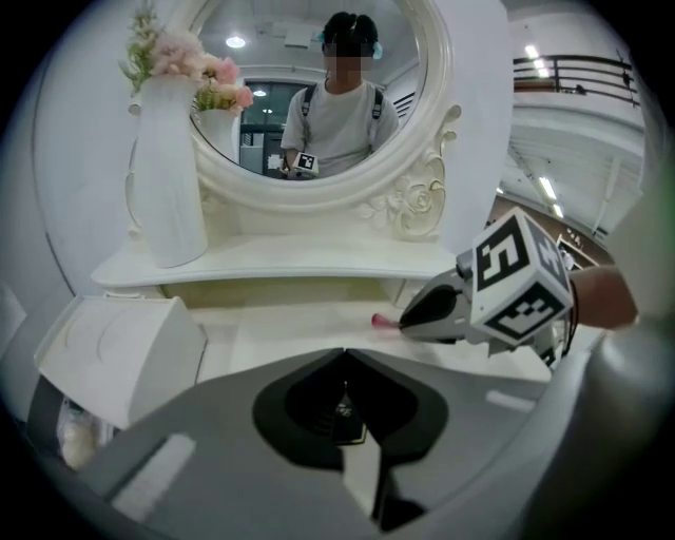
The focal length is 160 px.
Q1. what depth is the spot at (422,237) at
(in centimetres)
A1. 35.7 centimetres

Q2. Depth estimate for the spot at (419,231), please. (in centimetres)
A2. 34.6 centimetres

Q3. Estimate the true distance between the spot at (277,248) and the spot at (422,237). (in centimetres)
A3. 32.1 centimetres

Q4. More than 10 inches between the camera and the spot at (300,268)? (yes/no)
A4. no

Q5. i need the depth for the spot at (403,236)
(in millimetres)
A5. 345 millimetres

